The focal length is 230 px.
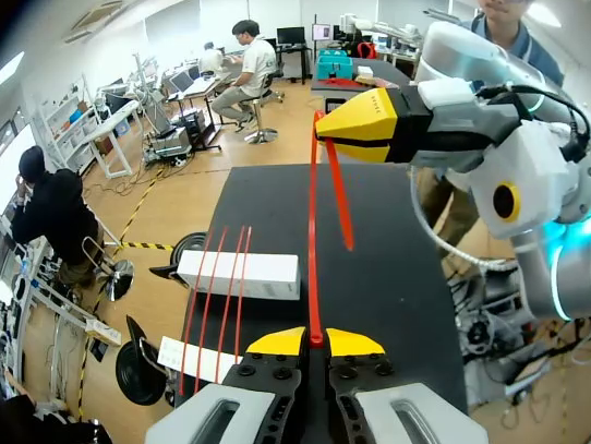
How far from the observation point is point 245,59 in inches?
65.31

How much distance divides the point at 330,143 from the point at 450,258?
5.683 ft

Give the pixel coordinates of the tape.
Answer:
[312, 244]

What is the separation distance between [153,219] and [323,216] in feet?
6.113

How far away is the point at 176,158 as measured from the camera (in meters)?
2.405

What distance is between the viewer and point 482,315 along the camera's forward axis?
31.69 inches

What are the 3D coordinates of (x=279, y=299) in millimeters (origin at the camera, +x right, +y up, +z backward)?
(-40, -186, -535)

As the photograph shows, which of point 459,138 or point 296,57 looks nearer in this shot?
point 459,138

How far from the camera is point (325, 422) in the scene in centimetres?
33.8

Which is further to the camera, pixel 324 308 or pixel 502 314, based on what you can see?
pixel 502 314

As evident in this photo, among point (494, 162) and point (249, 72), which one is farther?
point (249, 72)

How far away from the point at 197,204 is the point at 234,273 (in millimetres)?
1703

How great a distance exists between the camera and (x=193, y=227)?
1.793m

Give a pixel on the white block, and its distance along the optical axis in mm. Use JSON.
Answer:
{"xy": [239, 275], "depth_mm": 464}

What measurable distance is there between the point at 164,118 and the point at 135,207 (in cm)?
112.4

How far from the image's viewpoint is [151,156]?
2.441 metres

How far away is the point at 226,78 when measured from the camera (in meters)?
2.195

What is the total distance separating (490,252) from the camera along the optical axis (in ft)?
4.571

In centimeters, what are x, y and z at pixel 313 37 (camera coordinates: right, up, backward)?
(22.4, 343.3, -327.5)
